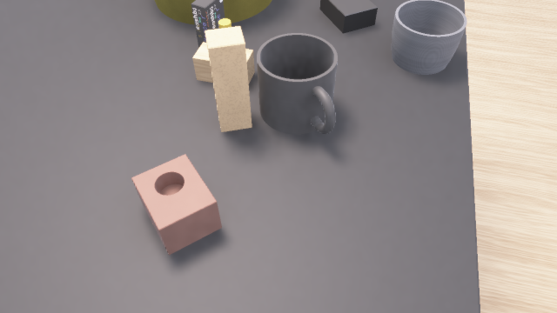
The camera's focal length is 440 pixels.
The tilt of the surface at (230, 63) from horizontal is 90°.
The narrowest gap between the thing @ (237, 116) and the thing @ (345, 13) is 186 millimeters.
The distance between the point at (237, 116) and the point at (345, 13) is 220 millimeters.
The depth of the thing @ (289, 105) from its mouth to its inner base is 63 millimeters.
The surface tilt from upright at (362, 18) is 0°.
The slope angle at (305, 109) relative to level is 90°.
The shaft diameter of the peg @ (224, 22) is 13 millimeters.
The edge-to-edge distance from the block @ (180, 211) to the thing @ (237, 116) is 67 millimeters.
